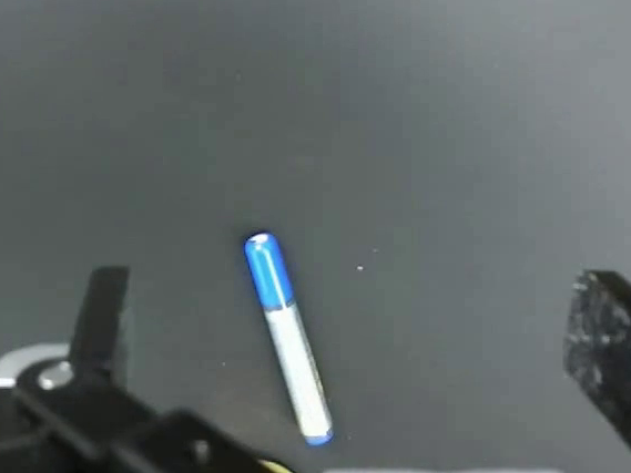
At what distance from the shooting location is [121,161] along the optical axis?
1.371 feet

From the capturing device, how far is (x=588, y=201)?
17.67 inches

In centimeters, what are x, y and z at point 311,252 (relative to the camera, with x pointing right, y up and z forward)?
(-0.3, -0.8, 44.8)

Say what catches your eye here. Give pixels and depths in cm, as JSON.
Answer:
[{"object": "marker", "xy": [292, 340], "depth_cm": 45.1}]

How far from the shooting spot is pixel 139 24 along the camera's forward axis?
1.283 ft

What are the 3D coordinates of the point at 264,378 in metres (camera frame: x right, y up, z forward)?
(-0.031, -0.082, 0.477)

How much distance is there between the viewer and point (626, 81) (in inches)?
16.72

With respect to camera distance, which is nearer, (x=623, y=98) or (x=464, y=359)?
(x=623, y=98)

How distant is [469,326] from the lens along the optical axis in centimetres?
47.4

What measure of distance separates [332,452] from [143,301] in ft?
0.490

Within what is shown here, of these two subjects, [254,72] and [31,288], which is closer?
[254,72]

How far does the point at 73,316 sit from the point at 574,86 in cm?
29.2

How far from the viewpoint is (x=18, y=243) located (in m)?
0.431

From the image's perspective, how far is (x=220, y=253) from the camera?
444 mm

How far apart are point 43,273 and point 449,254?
0.732ft

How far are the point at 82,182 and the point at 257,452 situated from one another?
198 mm

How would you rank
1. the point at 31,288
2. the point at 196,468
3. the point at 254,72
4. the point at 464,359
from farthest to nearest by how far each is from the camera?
the point at 464,359 → the point at 31,288 → the point at 254,72 → the point at 196,468

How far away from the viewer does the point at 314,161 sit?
0.427 metres
